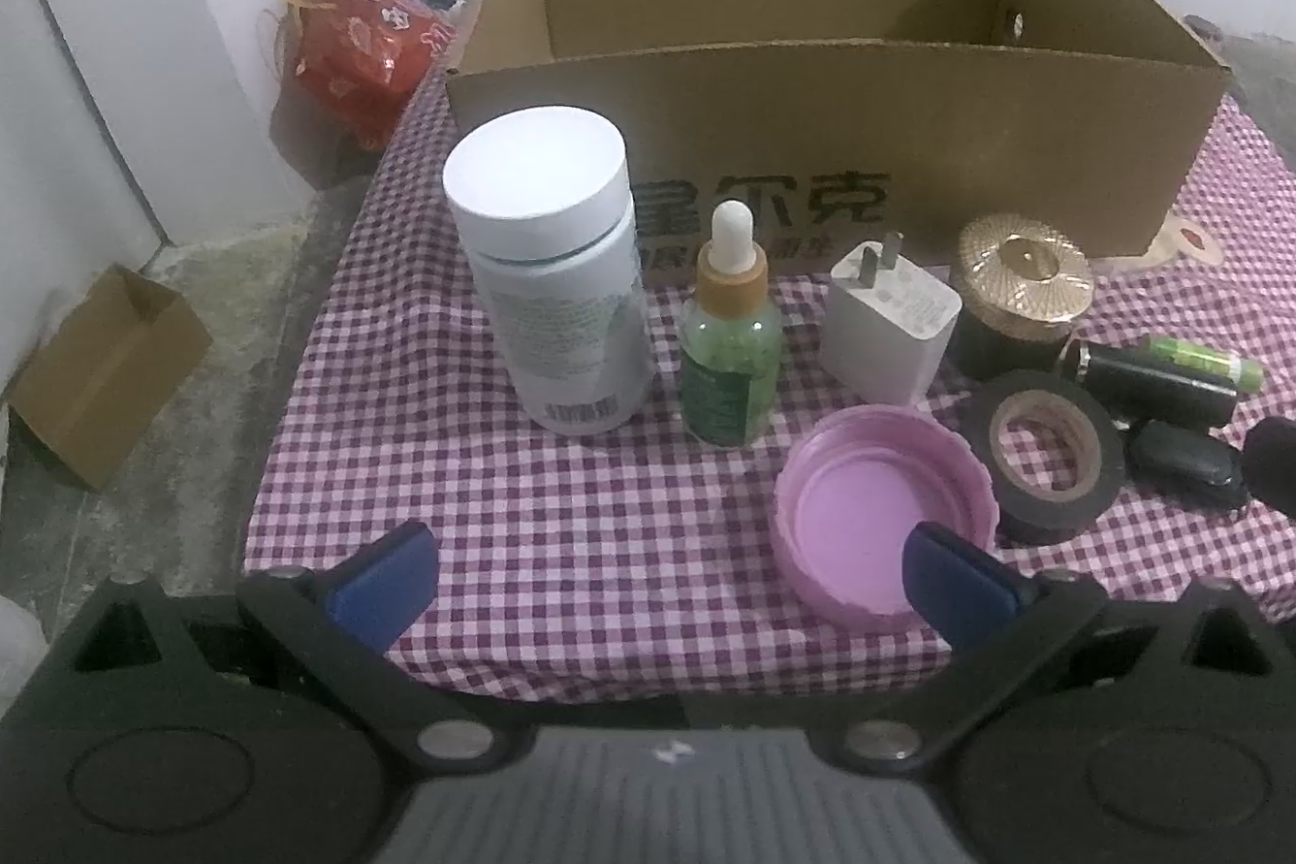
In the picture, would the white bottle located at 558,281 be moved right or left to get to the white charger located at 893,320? right
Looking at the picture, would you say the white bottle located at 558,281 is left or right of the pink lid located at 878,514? left
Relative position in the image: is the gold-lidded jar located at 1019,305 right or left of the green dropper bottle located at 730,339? right
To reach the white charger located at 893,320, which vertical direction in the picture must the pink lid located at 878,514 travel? up
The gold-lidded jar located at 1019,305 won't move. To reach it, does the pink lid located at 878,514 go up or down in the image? up
